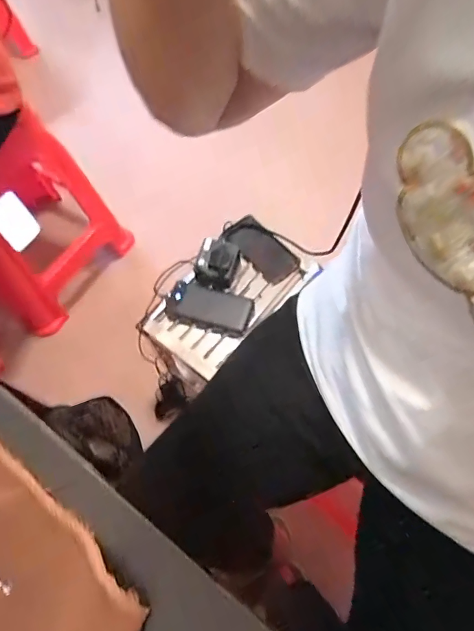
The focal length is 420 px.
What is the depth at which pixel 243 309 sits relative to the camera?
751 mm

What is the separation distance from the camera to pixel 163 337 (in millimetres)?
766

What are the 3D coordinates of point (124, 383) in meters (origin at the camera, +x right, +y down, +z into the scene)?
(-0.293, 0.177, 1.088)

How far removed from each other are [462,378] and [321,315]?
135 mm

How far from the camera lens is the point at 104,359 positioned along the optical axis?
1.08 m

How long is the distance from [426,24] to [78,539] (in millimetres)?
314

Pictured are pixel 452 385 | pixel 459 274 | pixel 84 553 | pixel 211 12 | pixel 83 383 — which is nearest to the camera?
pixel 211 12

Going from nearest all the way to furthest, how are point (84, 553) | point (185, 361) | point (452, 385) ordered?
point (84, 553) → point (452, 385) → point (185, 361)

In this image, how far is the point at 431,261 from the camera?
0.818 feet

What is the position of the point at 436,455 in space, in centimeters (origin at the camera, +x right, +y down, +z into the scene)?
(14.4, 10.1, 30.0)

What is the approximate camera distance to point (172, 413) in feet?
3.19

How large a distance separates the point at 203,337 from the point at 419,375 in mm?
486

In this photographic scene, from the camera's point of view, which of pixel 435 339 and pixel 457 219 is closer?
pixel 457 219

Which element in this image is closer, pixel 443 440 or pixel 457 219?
pixel 457 219

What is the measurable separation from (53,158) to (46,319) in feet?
1.40

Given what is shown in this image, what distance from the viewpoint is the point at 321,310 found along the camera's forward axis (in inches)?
15.41

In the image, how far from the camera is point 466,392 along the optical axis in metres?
0.29

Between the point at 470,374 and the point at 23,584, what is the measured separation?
0.29 metres

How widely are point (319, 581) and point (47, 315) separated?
36.47 inches

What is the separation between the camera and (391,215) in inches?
11.47

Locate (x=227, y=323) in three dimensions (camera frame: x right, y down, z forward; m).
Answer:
(-0.017, 0.014, 0.750)

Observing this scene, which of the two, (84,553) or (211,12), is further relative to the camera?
(84,553)

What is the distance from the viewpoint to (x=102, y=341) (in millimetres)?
1077
